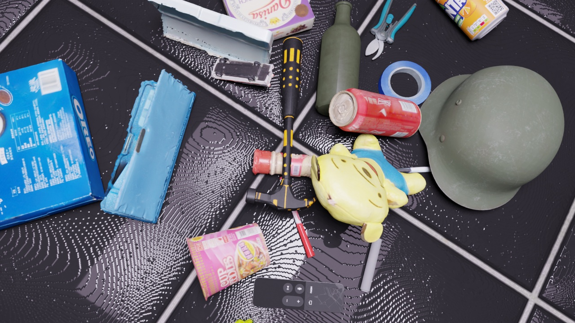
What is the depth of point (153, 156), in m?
0.601
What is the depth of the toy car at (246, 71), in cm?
72.0
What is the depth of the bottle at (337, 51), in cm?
73.0
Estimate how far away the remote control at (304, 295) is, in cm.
66.1
